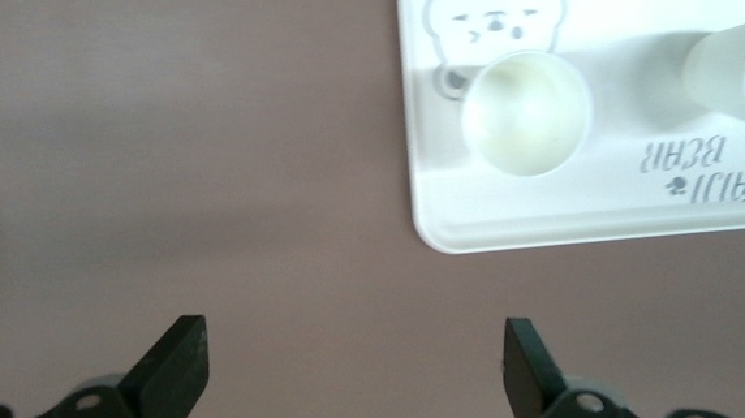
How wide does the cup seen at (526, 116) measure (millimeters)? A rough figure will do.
96 mm
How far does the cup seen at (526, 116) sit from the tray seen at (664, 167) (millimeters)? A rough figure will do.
118 mm
